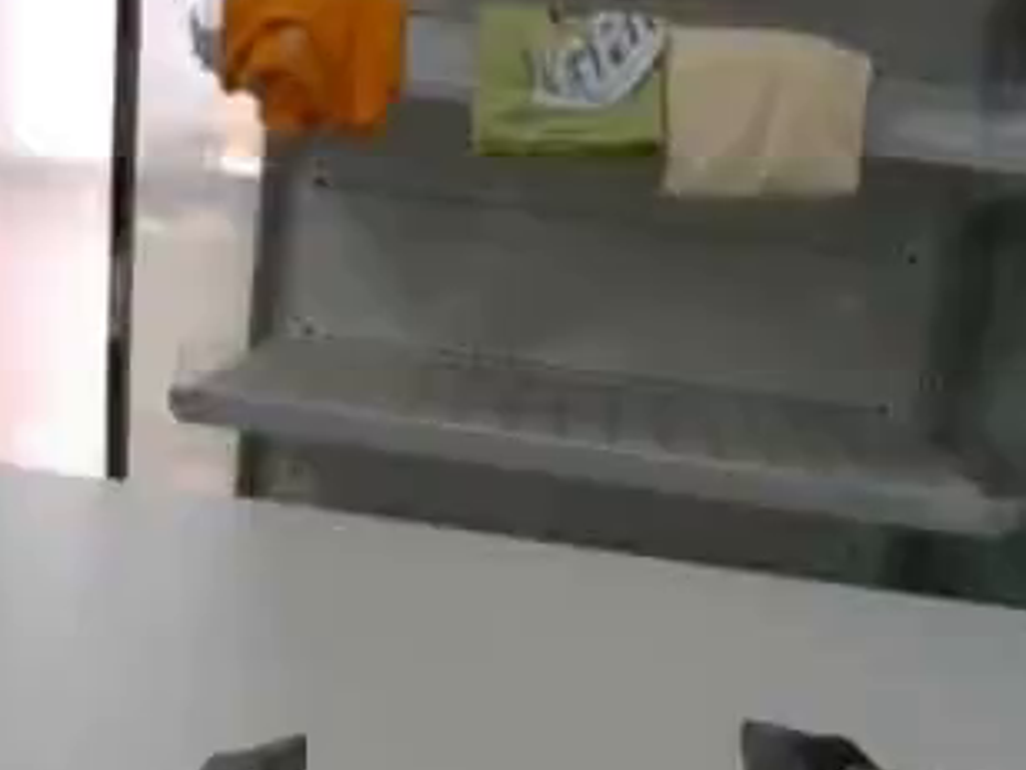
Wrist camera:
The garment at column 571, row 68 to the fabric at column 764, row 88, how far? Tell me briefly.
=> approx 19 cm
Edge to edge, how wide is the garment at column 571, row 68? Tell me briefly.
=> Best guess: 18 cm.
Grasp planning: width of the fabric at column 764, row 88? Tell me briefly.
=> Somewhere near 19 cm.
